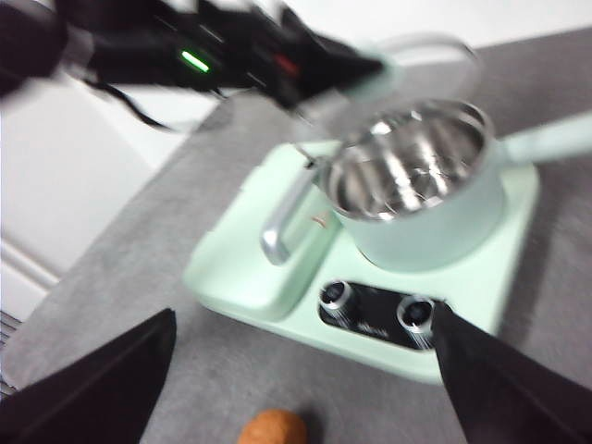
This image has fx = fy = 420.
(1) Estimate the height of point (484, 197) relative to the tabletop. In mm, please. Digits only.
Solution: 100
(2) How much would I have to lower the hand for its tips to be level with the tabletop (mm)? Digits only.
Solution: 279
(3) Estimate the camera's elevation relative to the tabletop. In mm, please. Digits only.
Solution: 374
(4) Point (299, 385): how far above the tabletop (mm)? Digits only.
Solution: 0
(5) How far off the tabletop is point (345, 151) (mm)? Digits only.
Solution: 145
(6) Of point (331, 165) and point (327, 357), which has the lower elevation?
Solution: point (327, 357)
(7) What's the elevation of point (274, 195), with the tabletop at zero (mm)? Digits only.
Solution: 87
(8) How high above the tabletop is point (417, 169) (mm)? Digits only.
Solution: 105
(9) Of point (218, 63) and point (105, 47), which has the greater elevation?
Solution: point (105, 47)
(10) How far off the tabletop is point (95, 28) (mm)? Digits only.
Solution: 348
